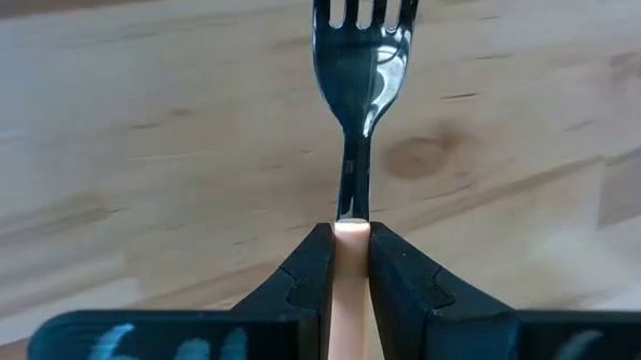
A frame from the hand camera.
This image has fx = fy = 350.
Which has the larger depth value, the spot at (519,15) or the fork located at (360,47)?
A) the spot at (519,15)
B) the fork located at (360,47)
A
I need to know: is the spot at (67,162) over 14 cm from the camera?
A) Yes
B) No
B
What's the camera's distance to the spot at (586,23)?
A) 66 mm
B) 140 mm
B
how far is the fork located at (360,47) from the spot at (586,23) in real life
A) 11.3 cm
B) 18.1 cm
A
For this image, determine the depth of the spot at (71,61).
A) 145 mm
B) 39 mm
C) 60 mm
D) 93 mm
D
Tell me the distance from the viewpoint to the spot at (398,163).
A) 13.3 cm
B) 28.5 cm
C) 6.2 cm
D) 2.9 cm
A
